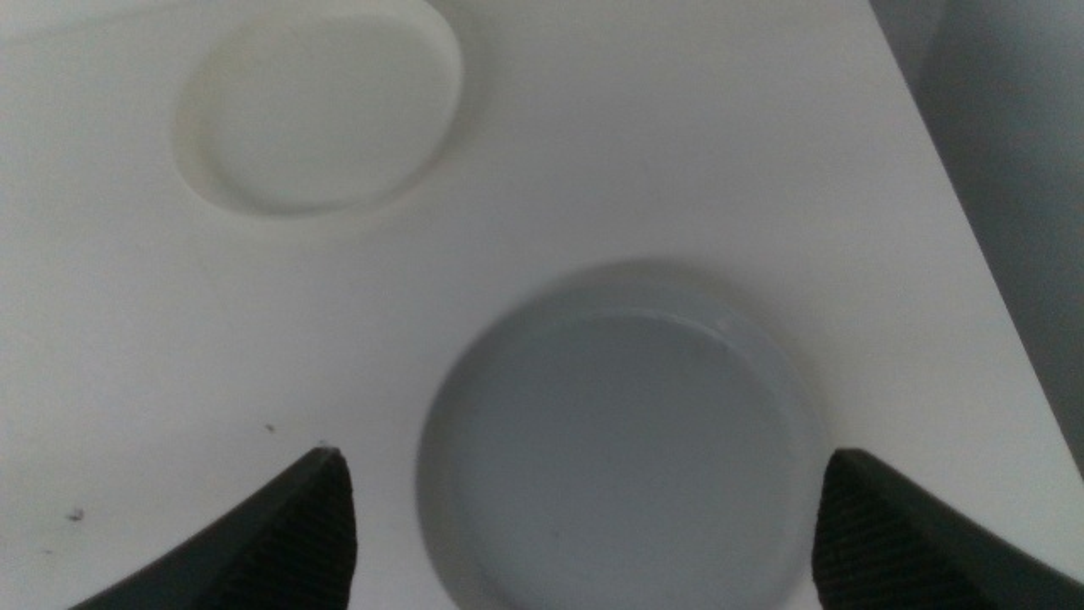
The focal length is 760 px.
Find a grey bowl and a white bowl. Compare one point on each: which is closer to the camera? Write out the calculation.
Grey bowl: pixel (619, 458), depth ≈ 35.9 cm
White bowl: pixel (322, 110), depth ≈ 47.9 cm
Compare the depths: 35.9 < 47.9
Closer: grey bowl
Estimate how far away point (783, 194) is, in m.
0.414
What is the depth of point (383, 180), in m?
0.452
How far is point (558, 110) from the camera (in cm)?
45.9
